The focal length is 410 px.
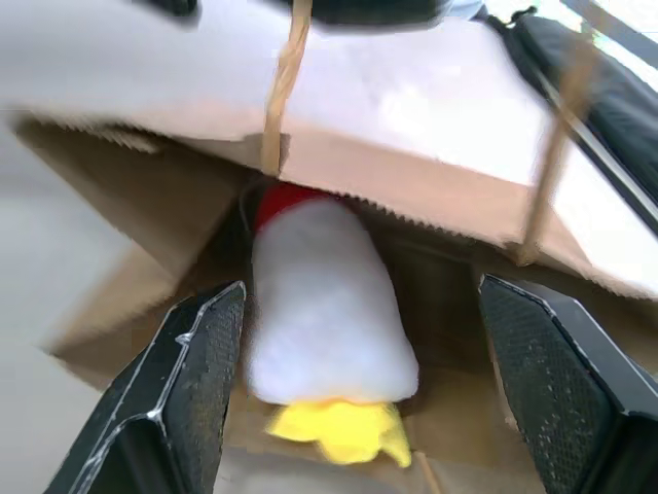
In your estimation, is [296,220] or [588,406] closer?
[588,406]

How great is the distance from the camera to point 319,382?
12.9 centimetres

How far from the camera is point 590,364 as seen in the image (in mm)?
61

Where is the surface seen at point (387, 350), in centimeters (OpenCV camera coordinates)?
(2.1, 3.5, 13.4)

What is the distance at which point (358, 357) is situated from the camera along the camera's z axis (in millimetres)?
131

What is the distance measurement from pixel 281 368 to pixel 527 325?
0.256 feet

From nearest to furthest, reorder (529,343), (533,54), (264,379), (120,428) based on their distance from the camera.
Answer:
(120,428)
(529,343)
(264,379)
(533,54)

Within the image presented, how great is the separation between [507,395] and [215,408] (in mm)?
61

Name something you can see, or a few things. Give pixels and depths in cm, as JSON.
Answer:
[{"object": "white plush toy", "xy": [324, 304], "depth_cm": 13.9}]

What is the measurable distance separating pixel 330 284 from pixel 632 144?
1.258 ft

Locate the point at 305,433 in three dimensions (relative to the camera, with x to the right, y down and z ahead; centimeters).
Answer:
(-0.5, 6.0, 12.9)

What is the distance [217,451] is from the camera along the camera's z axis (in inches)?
2.97

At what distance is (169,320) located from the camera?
7.3 cm

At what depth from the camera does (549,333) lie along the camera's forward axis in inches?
2.75

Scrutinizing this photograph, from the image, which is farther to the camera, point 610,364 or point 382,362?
point 382,362

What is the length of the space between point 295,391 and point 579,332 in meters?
0.09

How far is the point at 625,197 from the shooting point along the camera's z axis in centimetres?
35.0

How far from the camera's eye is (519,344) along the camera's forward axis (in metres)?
0.08
